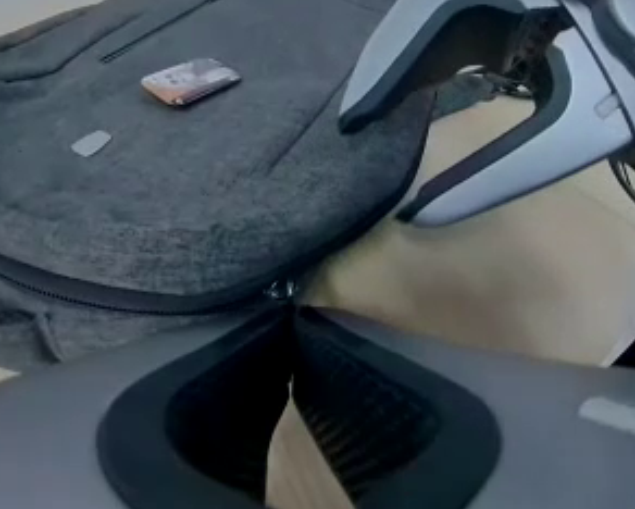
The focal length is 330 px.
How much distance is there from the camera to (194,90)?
185mm

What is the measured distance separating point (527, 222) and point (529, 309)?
0.232 ft

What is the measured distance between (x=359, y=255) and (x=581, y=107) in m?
0.127

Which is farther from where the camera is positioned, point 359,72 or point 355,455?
point 359,72

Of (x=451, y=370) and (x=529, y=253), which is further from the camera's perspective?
(x=529, y=253)

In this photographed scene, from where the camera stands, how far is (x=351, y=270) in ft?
0.594

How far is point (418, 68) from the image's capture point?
12.2cm

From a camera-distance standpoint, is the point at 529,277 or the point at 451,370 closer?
the point at 451,370

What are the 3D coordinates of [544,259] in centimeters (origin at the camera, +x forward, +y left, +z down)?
(20.4, -15.0, 1.1)

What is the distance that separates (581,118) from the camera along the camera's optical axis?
0.326 ft

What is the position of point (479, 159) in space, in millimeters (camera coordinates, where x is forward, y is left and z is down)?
(119, -64, -34)

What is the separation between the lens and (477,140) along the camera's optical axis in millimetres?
249

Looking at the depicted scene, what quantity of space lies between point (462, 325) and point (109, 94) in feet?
0.836

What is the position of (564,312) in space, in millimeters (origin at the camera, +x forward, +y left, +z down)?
(184, -148, 42)

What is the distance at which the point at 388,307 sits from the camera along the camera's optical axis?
0.172 m

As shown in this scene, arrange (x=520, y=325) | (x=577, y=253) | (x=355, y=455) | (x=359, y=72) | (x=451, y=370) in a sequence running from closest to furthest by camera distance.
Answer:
(x=451, y=370) < (x=355, y=455) < (x=359, y=72) < (x=520, y=325) < (x=577, y=253)

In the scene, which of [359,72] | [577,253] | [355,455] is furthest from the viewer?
[577,253]

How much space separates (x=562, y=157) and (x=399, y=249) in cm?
10.2

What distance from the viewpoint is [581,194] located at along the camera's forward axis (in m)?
0.247

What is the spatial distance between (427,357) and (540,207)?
0.217m

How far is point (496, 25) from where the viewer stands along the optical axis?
107mm

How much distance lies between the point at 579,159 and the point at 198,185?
0.537ft

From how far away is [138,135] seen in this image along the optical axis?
6.34 inches
